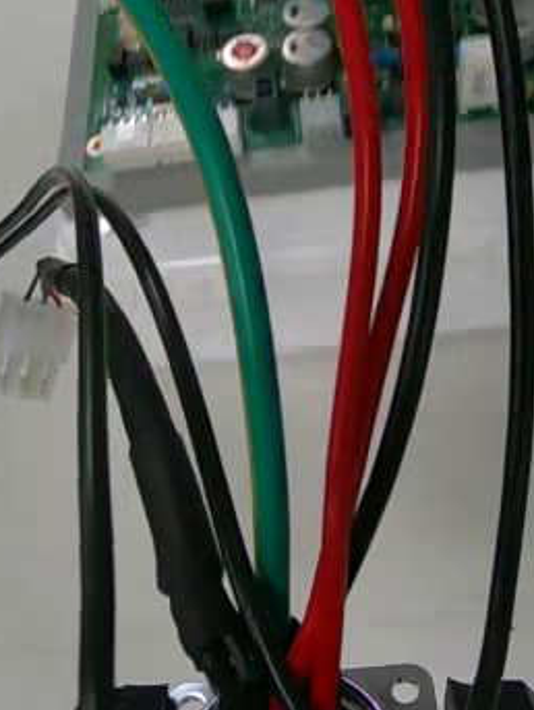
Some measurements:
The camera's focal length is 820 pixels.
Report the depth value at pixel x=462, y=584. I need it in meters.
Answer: I'd estimate 0.345 m.
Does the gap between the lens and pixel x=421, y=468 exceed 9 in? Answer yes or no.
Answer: yes
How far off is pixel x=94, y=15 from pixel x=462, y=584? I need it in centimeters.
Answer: roughly 28.6 cm
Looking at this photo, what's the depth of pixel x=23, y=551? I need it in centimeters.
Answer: The depth is 38.6 cm.
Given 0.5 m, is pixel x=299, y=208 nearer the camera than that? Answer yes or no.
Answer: yes
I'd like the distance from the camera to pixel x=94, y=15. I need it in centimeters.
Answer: Looks like 34.0 cm.
